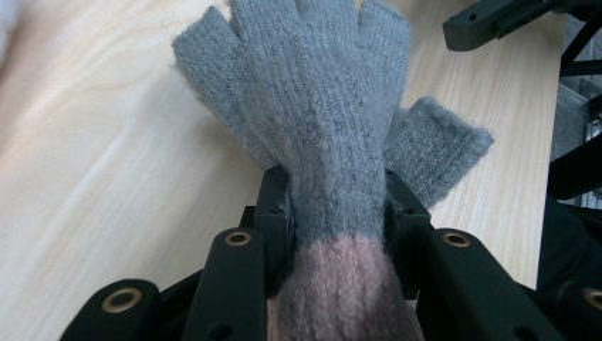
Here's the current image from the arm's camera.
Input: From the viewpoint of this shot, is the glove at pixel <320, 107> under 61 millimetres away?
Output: no
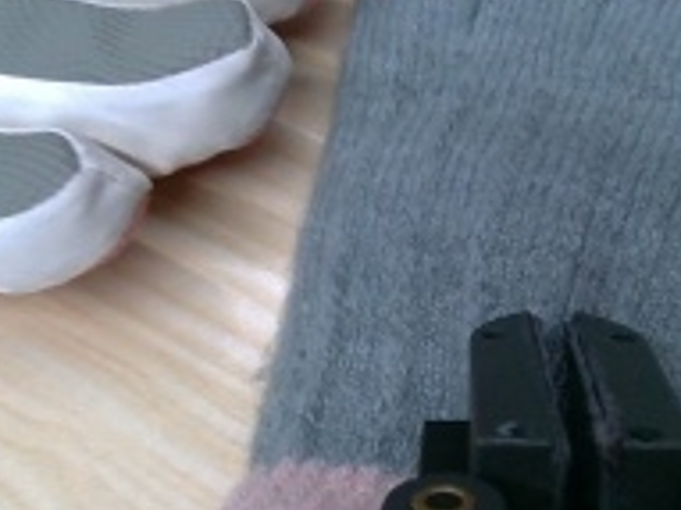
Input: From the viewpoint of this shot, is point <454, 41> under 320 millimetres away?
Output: yes
